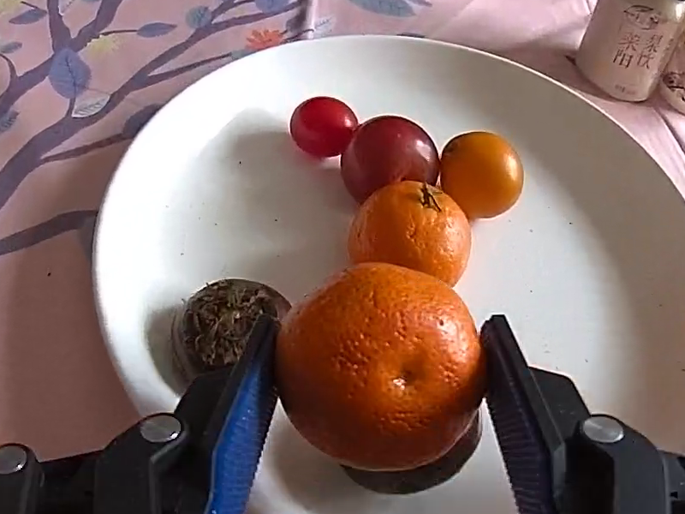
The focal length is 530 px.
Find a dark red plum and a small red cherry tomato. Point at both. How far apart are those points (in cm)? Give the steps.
Dark red plum: pixel (389, 157), depth: about 20.6 cm
Small red cherry tomato: pixel (324, 127), depth: about 23.0 cm
Gap across the image: about 3.2 cm
Depth gap = 23.0 - 20.6 = 2.4 cm
Total distance = sqrt(gap across the image^2 + depth gap^2) = sqrt(3.2^2 + 2.4^2) = 4.0 cm
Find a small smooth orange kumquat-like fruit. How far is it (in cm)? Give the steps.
Location: (480, 174)
Edges: (450, 140), (512, 206)
Size in pixels = sqrt((512 - 450)^2 + (206 - 140)^2) = 91 px
True size: about 3.8 cm
Distance from the camera = focal length * true size / size in pixels = 530 * 3.8 / 91 = 22.1 cm
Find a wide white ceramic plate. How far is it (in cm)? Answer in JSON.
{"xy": [181, 185], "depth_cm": 20.8}
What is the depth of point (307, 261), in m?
0.21
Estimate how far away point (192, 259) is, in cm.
19.3
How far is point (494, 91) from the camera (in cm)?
28.0
